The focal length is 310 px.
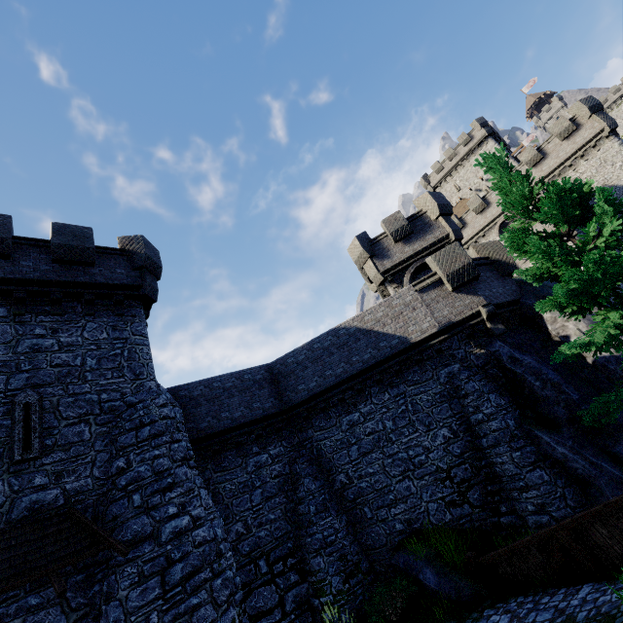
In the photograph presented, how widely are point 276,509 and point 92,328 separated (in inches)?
415

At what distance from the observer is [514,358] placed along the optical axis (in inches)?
485

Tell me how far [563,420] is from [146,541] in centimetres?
1371

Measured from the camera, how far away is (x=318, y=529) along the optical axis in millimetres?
12562

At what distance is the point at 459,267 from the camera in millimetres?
13695

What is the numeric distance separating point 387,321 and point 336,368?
10.9 ft

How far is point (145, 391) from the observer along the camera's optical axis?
11609 mm

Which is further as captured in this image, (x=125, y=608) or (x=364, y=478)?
(x=364, y=478)

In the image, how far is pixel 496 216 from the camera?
33.0 meters

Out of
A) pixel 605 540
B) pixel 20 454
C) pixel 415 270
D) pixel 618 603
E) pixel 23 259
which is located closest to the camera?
pixel 618 603

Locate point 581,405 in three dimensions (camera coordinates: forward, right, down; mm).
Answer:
(10539, 9139, 3178)

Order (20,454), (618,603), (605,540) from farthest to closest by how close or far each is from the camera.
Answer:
1. (20,454)
2. (605,540)
3. (618,603)

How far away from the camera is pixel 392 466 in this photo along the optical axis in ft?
43.9

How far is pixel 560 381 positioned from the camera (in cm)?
1122

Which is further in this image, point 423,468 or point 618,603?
point 423,468

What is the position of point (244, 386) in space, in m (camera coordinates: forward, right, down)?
(15.34, -3.28, 3.72)

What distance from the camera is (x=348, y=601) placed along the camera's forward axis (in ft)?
36.8

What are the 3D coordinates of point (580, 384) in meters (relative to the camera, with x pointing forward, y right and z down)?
(11.14, 9.63, 2.63)

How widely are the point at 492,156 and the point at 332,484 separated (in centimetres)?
1447

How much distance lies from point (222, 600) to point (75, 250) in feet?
43.0

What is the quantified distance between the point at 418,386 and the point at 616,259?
332 inches

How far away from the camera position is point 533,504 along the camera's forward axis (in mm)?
10297

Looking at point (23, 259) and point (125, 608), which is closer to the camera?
point (125, 608)
